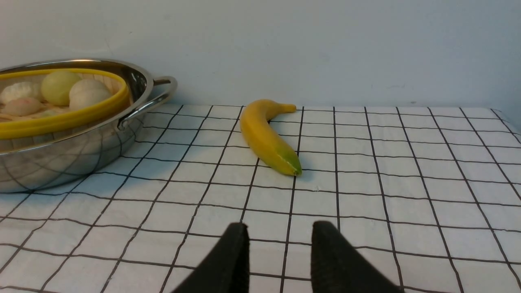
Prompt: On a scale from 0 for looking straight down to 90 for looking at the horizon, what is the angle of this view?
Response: 59°

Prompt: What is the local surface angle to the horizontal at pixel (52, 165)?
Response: 67°

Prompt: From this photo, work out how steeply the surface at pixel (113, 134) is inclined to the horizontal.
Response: 63°

